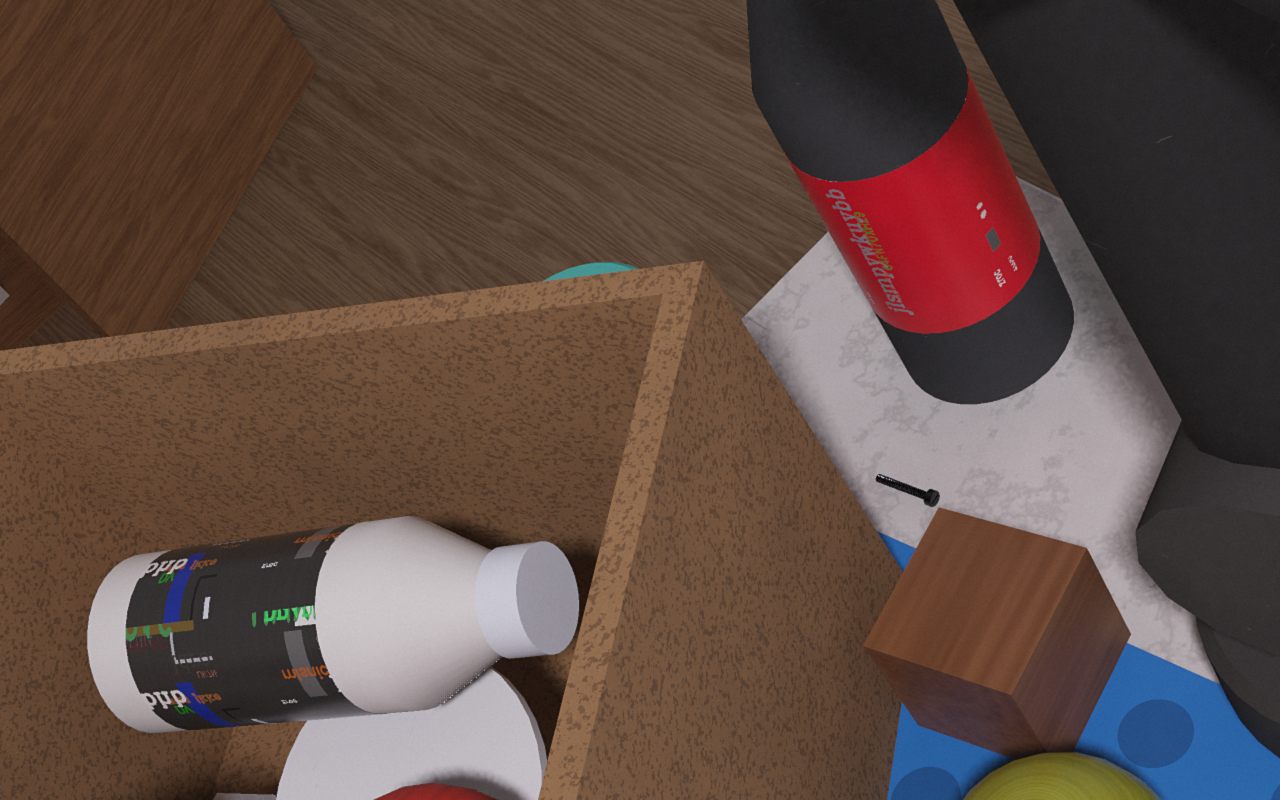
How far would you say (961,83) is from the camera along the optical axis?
2.042 feet

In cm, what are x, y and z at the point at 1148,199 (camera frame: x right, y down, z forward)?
(10.2, -4.0, 42.4)

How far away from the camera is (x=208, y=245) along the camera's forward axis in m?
2.19

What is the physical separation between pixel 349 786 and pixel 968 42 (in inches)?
55.37

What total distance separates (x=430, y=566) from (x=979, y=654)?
0.15 m

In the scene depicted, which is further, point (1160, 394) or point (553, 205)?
point (553, 205)

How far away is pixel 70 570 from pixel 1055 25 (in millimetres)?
414

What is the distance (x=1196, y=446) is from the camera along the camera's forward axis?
0.51 meters

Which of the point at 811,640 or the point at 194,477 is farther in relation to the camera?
the point at 194,477

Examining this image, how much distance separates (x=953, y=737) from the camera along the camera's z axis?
0.63m

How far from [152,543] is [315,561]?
16.8 centimetres

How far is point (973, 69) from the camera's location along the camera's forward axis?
1.87m

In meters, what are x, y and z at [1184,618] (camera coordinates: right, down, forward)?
(0.160, 0.064, 0.625)

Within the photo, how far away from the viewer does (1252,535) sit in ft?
1.62

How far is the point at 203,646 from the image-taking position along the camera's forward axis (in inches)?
23.13

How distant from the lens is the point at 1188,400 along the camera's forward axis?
48.3 centimetres

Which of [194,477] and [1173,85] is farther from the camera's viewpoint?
[194,477]
